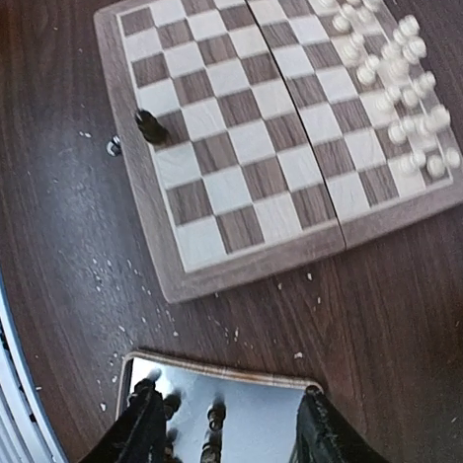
Prompt: For the next grasp on the board located at 274,176, shift left or shift right?
Response: Right.

Prompt: From the hand camera, give the board located at 274,176's vertical offset from the gripper centerline.
Response: 0.020 meters up.

Prompt: Does the TCP fall short of the board located at 274,176 after 0.3 meters along its heading? Answer yes or no.
Response: No.

